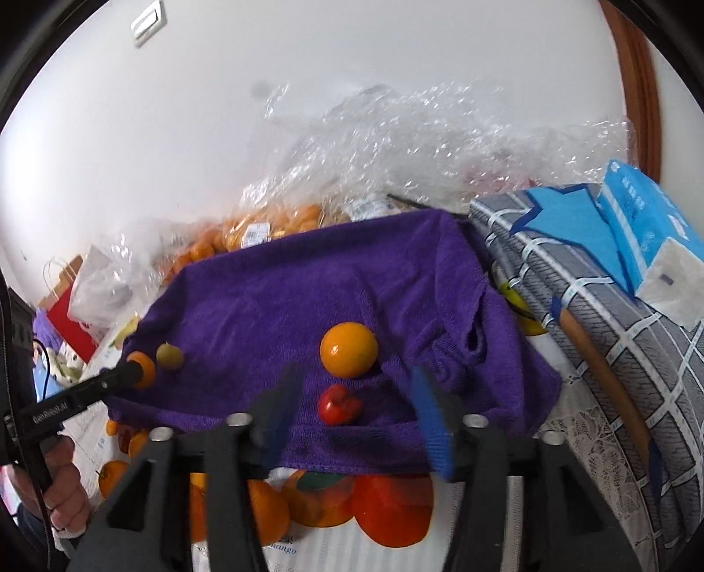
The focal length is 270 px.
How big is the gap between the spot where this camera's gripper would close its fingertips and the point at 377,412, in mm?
33

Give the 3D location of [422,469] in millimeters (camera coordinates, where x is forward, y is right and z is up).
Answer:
(110, 31, -83)

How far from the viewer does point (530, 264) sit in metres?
0.147

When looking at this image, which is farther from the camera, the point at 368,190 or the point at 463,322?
the point at 368,190

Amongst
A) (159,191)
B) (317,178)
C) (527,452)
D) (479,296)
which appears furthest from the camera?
(159,191)

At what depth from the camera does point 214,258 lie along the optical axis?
0.298 meters

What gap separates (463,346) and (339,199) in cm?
23.7

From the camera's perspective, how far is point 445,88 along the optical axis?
0.892ft

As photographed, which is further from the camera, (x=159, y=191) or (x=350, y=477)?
(x=159, y=191)

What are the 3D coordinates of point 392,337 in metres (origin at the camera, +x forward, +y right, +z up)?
(0.181, 0.024, -0.026)

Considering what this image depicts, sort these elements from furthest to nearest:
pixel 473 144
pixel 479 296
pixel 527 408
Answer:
pixel 473 144
pixel 479 296
pixel 527 408

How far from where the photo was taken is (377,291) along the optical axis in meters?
0.221

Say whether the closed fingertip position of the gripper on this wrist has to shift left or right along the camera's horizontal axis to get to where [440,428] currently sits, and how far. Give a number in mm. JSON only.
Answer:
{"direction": "right", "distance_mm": 25}

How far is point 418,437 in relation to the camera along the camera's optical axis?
0.332 ft

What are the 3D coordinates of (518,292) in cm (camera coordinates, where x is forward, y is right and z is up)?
(17.5, 11.9, 0.5)

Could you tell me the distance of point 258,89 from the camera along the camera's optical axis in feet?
0.977

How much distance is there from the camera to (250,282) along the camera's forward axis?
11.42 inches

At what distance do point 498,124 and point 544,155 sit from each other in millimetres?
85

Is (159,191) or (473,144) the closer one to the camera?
(473,144)

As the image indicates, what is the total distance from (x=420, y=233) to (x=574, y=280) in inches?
5.86

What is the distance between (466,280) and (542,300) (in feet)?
0.177

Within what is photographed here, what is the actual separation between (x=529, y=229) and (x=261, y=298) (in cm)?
24.4

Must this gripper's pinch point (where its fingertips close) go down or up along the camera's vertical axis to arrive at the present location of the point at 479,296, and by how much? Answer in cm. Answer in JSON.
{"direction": "up", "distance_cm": 3.8}

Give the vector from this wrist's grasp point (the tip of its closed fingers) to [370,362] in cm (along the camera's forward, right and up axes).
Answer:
(2.7, 0.7, -0.1)

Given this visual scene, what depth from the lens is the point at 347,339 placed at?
0.509 feet

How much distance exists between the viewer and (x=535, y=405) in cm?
11.6

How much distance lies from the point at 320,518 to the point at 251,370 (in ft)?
0.395
